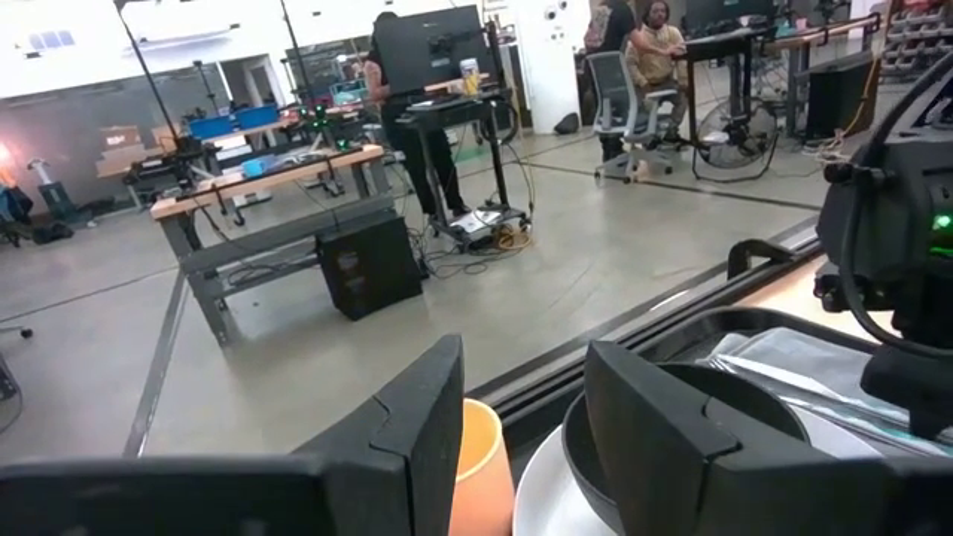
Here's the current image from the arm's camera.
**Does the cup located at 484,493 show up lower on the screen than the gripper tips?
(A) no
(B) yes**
(B)

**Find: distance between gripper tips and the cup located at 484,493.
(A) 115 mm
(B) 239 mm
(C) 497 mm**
(B)

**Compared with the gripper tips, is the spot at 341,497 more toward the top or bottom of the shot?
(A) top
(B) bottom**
(B)

